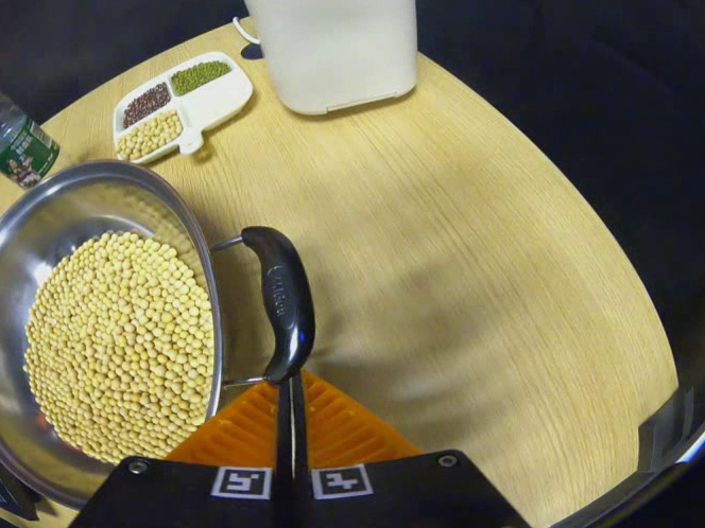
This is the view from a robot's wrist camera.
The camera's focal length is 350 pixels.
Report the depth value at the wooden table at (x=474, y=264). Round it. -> Around 20 cm
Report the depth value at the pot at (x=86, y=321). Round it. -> Around 19 cm
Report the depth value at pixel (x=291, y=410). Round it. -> Around 11 cm
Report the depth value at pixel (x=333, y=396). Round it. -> Around 12 cm
